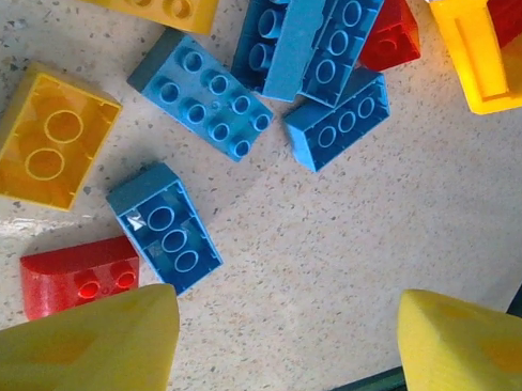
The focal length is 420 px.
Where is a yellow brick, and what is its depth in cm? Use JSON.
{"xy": [57, 124], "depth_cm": 15.4}
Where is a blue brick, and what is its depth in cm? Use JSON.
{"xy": [151, 205], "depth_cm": 18.9}
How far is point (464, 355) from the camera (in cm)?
6.2
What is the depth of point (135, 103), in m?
0.19
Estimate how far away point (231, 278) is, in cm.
26.9
